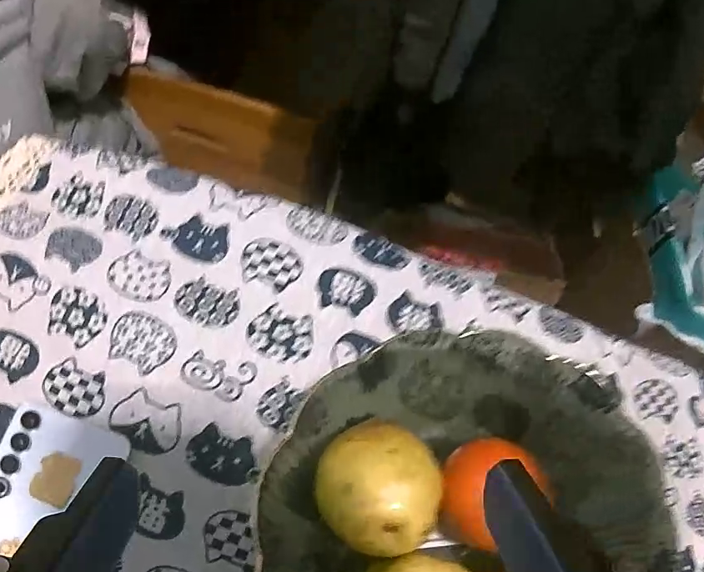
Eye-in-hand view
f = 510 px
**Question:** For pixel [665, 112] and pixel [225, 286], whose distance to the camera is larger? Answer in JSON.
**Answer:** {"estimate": "pixel [665, 112]"}

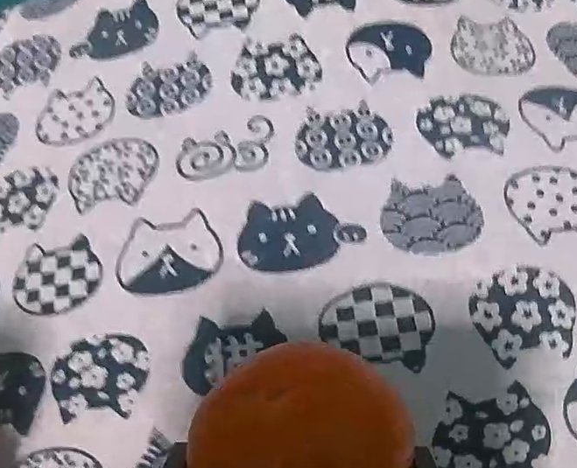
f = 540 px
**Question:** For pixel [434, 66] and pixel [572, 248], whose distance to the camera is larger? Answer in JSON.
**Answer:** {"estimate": "pixel [434, 66]"}

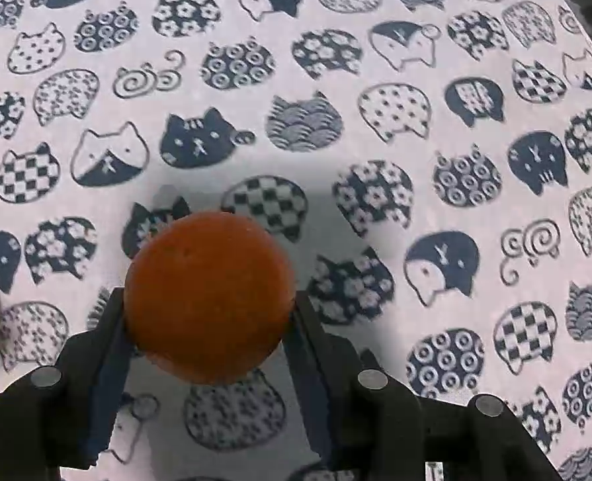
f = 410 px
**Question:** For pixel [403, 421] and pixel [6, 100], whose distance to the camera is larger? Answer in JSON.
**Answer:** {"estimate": "pixel [6, 100]"}

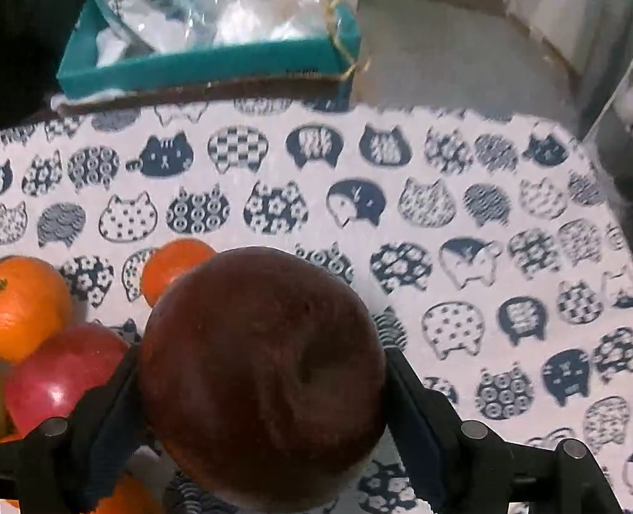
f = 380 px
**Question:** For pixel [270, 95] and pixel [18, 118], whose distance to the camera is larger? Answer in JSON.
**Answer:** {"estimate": "pixel [18, 118]"}

